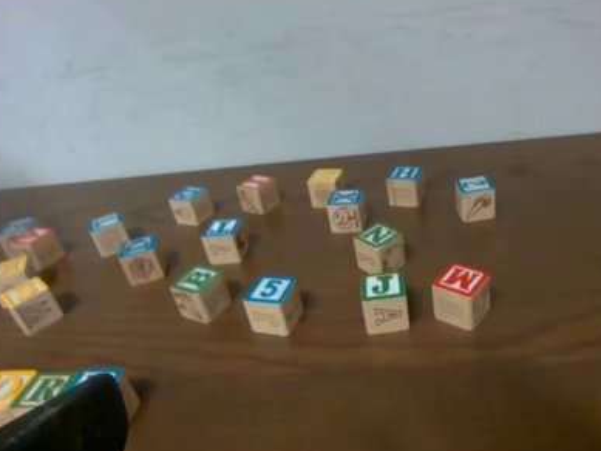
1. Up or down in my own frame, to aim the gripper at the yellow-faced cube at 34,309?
down
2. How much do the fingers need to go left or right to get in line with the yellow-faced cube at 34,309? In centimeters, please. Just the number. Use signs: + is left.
26.9
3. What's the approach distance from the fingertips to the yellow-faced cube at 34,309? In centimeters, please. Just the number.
26.3
